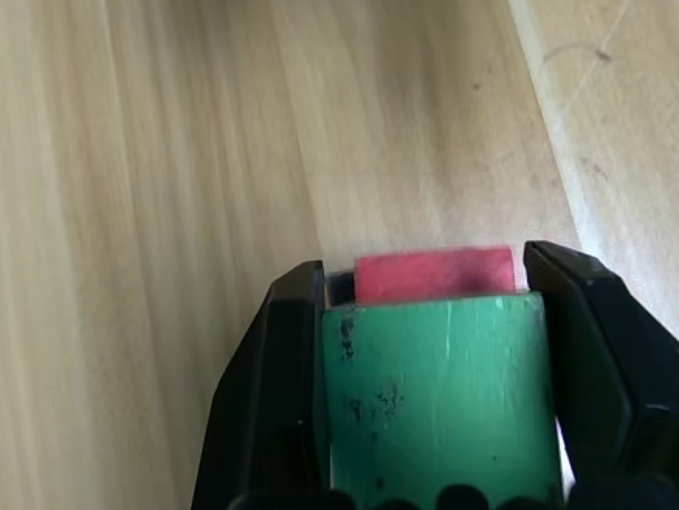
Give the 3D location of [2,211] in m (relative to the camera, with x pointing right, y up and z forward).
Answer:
(-0.114, 0.015, 0.206)

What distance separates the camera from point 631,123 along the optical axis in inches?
7.99

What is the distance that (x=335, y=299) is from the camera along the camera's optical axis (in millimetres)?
195

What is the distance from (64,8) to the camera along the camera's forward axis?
21.5 cm

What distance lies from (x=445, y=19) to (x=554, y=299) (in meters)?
0.132

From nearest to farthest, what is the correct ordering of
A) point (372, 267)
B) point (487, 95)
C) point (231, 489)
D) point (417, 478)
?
point (231, 489), point (417, 478), point (372, 267), point (487, 95)

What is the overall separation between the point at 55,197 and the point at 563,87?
17.6cm

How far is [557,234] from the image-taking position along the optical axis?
0.199 metres

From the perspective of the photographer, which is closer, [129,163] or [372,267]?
[372,267]

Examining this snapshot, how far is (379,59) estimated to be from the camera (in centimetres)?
21.2

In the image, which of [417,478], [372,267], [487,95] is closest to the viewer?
[417,478]

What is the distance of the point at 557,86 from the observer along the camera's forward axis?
0.206 meters

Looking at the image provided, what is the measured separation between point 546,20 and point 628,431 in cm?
16.7

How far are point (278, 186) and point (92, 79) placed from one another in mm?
75

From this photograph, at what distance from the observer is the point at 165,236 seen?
20.4 cm

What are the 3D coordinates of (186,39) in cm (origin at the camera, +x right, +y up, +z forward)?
(-5.3, 7.5, 21.3)

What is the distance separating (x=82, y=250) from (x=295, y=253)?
0.071m

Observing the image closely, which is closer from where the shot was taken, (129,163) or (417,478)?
(417,478)

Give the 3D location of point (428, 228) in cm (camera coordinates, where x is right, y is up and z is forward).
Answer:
(2.9, 0.9, 20.1)

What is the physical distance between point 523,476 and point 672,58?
0.166 m

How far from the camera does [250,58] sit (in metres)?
0.212

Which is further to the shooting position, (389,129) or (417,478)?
(389,129)

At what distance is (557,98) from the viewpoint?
20.6cm
